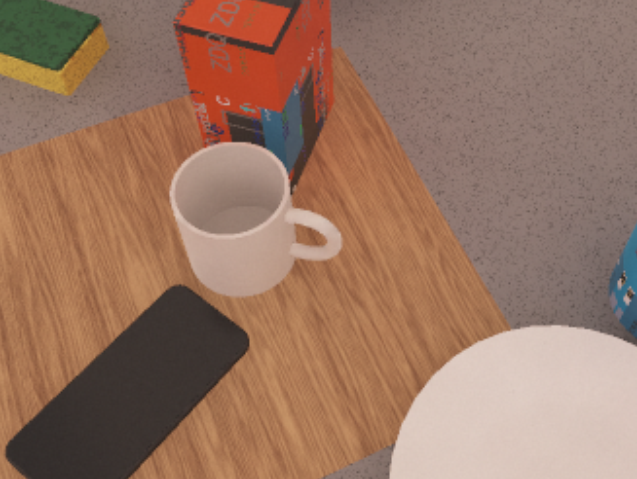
Is the gap between the camera and the sponge at pixel (34, 41) smaller than 300 mm? Return a boolean.
=> false
how far away is the box at pixel (262, 45) from the camera in this shot
=> about 503 mm
depth of the spot at (267, 49)
=> about 504 mm
The box at pixel (262, 45) is how far from the sponge at pixel (34, 41)?
=> about 267 mm
Assess if the spot at (538, 376) is at a larger distance from the camera than the spot at (324, 73). Return a boolean.
=> false
the depth at the spot at (275, 168)?
=> about 569 mm
Is the gap between the camera and the spot at (187, 370) smaller than 1000 mm? Return a boolean.
=> true
